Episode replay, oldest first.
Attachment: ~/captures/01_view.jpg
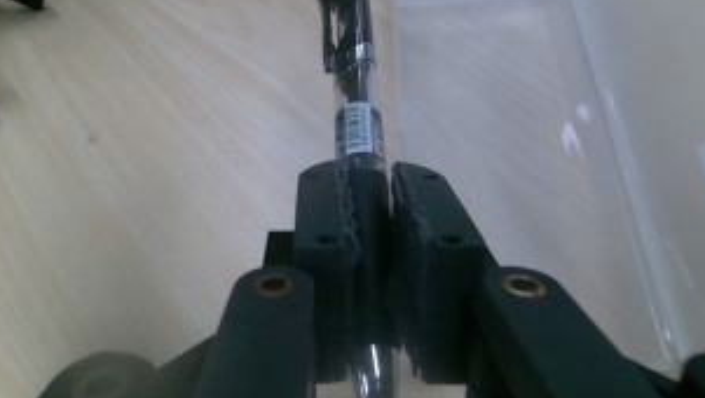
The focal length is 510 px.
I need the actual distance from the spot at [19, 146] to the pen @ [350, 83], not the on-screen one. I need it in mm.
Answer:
186 millimeters
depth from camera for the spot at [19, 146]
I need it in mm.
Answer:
229 millimeters
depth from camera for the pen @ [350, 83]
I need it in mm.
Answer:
129 millimeters
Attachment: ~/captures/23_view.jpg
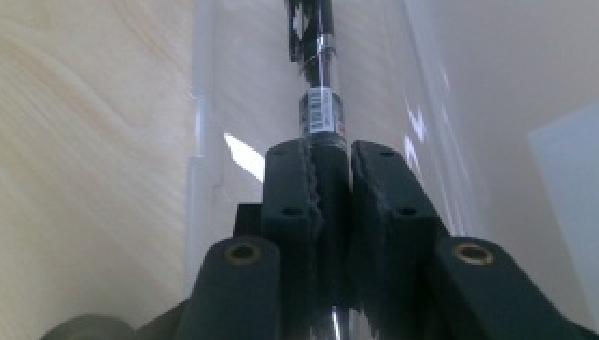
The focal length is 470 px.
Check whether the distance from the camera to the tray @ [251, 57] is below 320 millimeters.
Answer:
Yep
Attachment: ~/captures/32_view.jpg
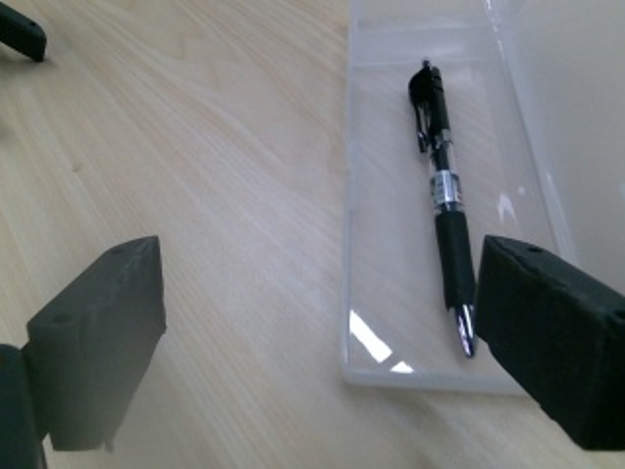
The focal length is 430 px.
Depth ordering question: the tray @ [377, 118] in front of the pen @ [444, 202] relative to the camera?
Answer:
Nope
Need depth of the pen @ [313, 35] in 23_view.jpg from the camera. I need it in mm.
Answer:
140 millimeters
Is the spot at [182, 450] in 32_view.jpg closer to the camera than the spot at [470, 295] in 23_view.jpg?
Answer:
Nope
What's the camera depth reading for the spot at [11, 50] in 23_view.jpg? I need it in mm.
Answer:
192 millimeters
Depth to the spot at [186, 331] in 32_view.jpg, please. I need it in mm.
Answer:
162 millimeters
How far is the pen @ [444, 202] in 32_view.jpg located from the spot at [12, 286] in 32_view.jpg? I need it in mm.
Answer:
189 millimeters
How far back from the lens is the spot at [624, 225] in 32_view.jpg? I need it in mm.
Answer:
173 millimeters
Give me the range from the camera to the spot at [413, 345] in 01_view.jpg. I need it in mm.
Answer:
83 millimeters
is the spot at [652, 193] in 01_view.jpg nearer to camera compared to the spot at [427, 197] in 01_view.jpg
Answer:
Nope
